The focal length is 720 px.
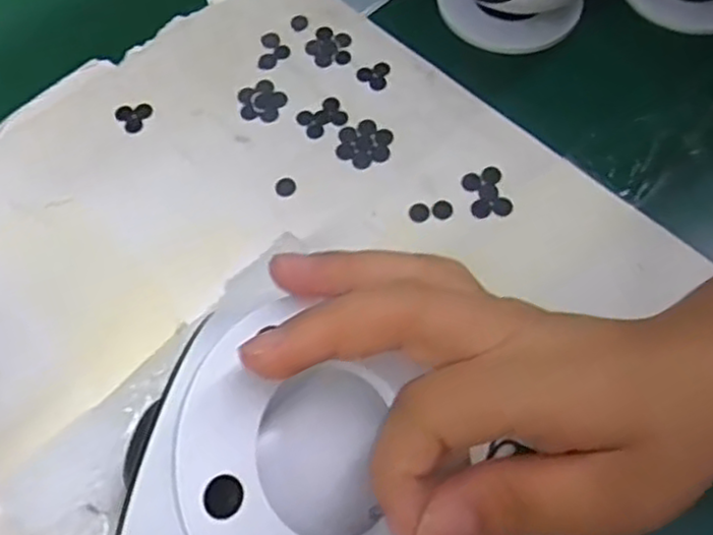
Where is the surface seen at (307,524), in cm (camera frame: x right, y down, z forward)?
(-1.3, 7.1, 21.0)

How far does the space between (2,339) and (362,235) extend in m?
0.170

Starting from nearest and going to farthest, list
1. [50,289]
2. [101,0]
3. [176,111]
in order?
[50,289] < [176,111] < [101,0]

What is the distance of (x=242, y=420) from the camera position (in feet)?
0.623

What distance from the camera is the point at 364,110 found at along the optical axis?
0.386 m

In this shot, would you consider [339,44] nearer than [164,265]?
No

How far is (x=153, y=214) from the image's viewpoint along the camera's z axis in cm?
36.7

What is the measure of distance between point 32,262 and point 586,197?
274 mm

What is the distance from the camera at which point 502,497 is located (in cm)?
18.8

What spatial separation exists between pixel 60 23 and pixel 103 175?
31.58 inches

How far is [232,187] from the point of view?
372 mm

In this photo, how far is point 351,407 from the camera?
222 millimetres

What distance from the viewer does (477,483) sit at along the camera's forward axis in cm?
19.0

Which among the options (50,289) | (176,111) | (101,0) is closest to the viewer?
(50,289)

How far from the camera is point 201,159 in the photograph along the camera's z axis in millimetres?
380

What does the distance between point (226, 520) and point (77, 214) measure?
0.231 metres

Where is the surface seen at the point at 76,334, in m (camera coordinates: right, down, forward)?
(-0.128, 0.029, 0.343)

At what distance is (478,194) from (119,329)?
0.600 feet

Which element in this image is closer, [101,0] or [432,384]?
[432,384]

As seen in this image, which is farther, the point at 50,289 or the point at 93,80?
the point at 93,80

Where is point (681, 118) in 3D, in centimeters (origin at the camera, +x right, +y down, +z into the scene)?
(17.8, -8.1, 37.6)

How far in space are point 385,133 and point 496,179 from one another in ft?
0.210

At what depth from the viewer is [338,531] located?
211 mm
